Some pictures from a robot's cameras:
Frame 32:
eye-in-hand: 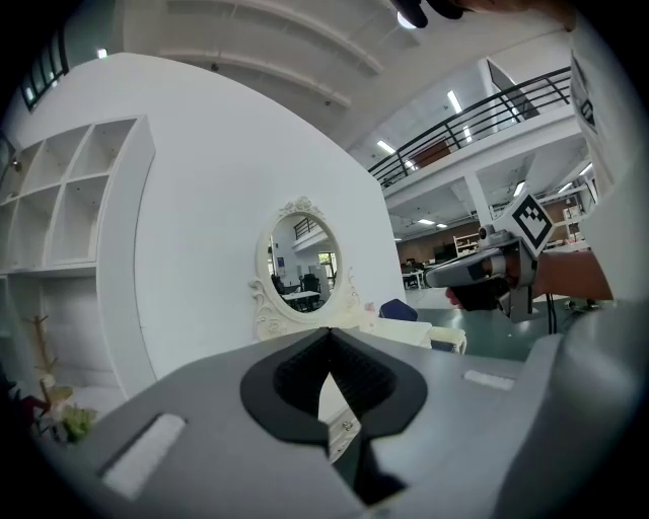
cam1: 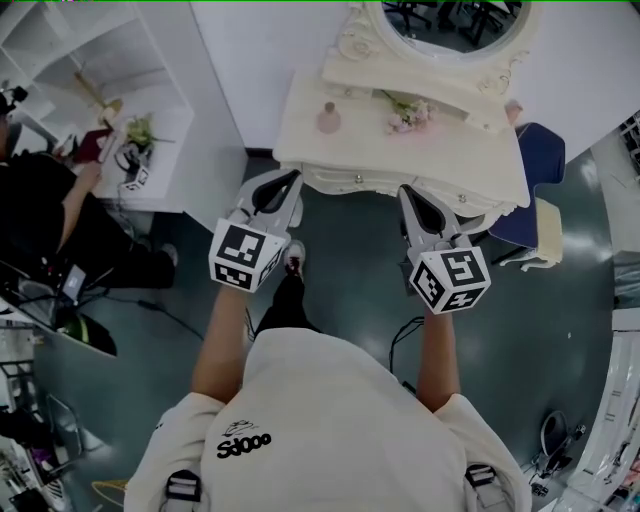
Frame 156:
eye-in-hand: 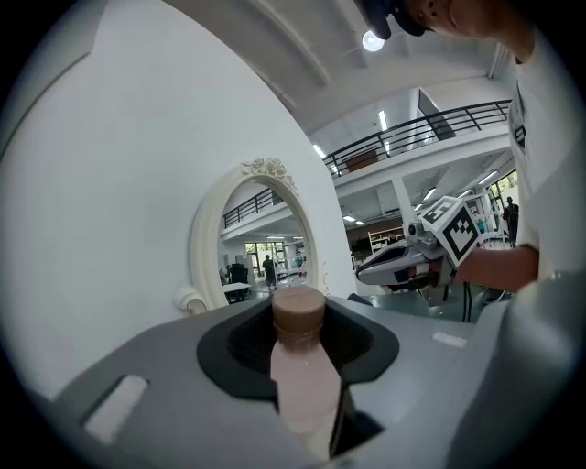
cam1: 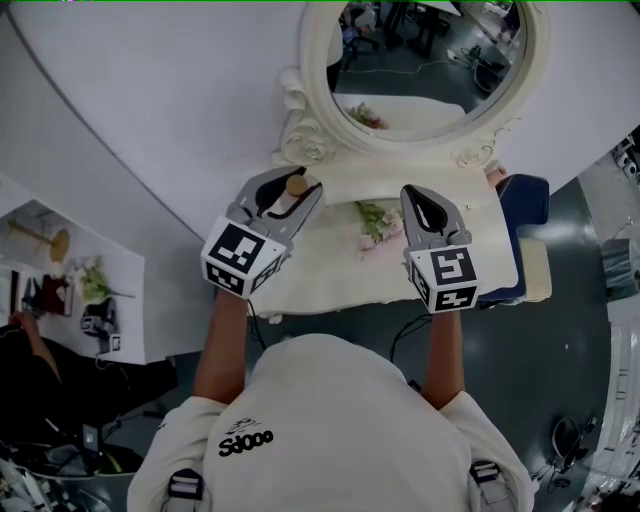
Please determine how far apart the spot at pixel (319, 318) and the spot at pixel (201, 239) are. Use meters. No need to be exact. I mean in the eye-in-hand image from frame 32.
0.70m or so.
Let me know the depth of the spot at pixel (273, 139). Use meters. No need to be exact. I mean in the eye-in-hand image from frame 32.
Estimated at 0.82m.
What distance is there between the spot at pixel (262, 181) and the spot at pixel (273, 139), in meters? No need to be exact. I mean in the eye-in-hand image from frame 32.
That's roughly 0.37m.
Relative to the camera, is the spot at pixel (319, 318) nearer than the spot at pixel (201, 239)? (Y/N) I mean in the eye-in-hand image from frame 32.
N.
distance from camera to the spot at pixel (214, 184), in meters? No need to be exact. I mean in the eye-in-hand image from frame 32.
Estimated at 0.60m.
